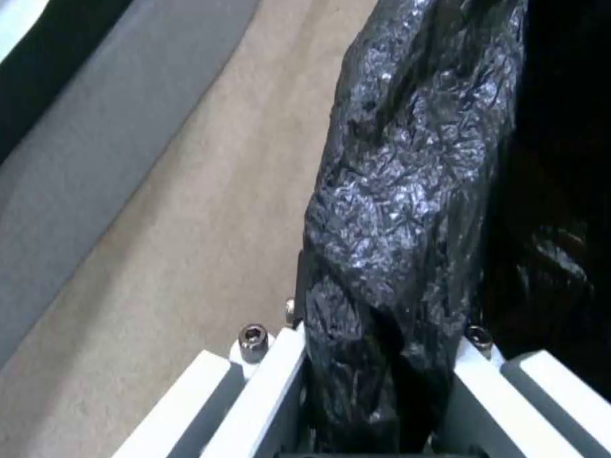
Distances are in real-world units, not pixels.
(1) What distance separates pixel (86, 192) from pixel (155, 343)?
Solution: ~8.3 inches
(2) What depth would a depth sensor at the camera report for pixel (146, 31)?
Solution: ~20.9 inches
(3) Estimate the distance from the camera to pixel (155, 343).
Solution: ~19.3 inches
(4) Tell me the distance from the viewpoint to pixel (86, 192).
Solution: ~20.5 inches
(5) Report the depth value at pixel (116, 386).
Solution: ~18.5 inches
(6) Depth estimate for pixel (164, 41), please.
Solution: ~22.2 inches
